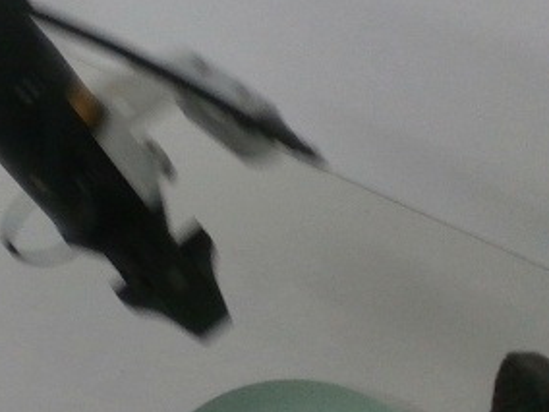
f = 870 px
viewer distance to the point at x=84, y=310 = 63.3 cm.
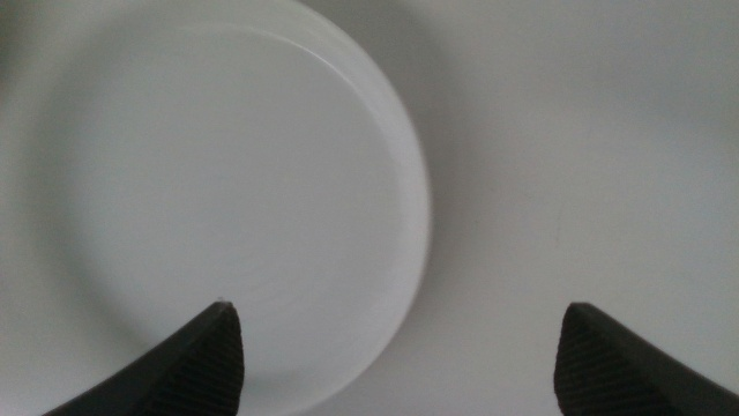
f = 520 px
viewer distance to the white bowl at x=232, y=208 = 23.6 cm.
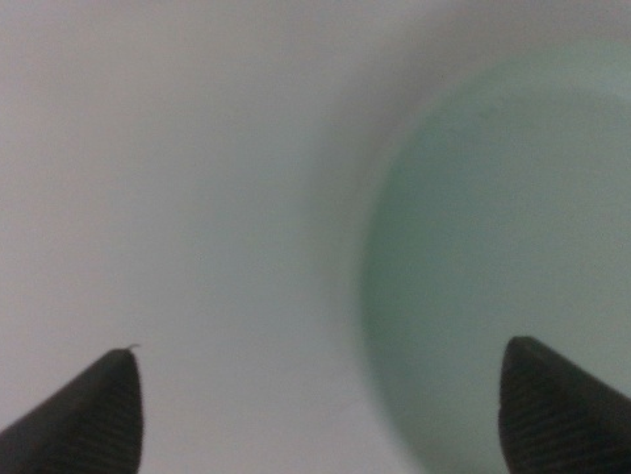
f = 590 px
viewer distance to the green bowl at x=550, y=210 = 23.1 cm.
